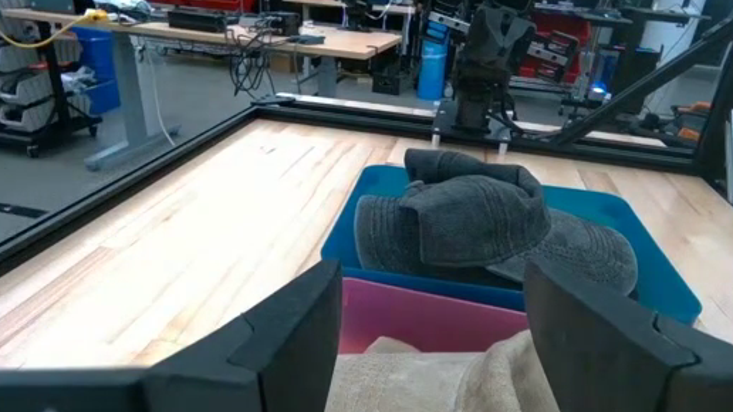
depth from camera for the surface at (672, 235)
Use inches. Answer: 21.5 in, roughly.
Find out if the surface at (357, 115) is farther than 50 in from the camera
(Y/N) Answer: N
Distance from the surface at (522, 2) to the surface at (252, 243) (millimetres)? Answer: approx 413 mm
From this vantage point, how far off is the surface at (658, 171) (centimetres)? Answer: It's roughly 74.8 cm from the lens.
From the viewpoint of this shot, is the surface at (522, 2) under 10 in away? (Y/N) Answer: N
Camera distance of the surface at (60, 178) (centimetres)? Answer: 293.6 cm or so.
